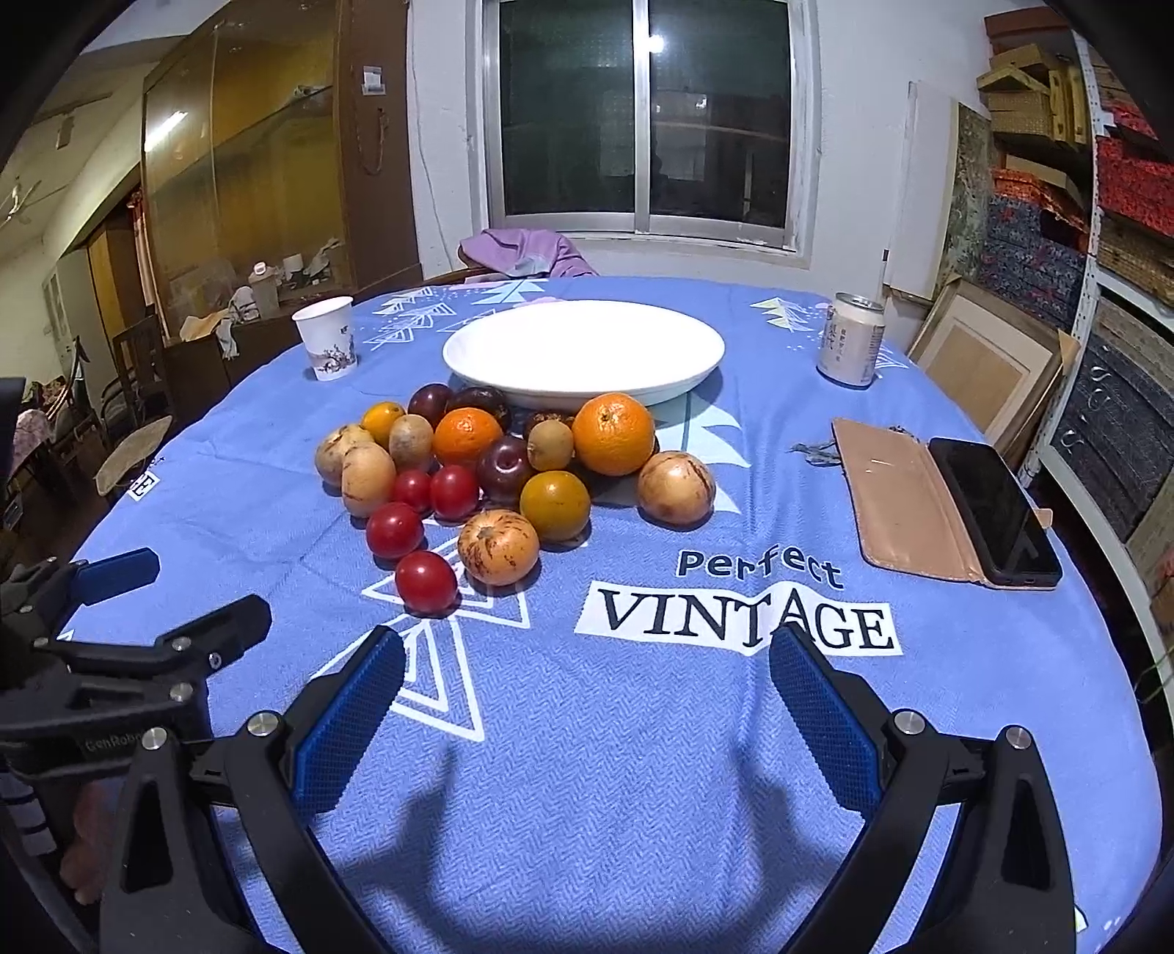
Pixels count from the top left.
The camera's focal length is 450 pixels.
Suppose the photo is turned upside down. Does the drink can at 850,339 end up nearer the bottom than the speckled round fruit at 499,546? Yes
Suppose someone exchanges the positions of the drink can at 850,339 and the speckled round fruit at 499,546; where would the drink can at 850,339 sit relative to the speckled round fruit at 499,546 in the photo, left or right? Left
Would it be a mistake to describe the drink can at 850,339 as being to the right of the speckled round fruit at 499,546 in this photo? No
